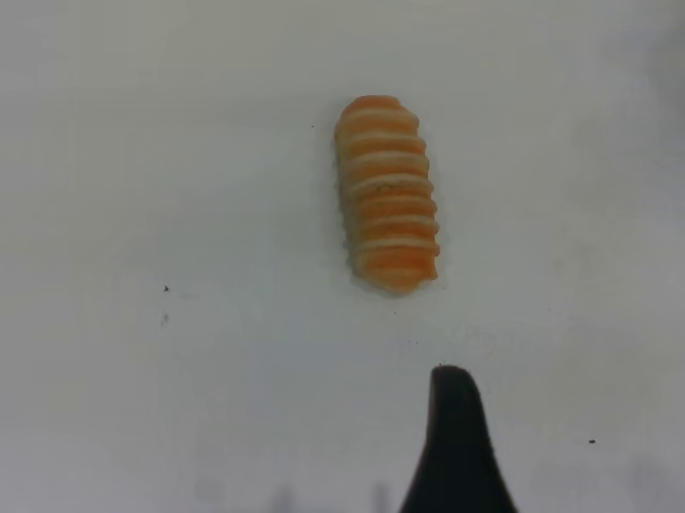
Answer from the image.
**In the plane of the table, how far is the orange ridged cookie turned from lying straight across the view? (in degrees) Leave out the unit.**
84

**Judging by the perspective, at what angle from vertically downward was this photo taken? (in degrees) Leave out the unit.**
22

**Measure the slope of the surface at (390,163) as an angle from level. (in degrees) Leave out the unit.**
6

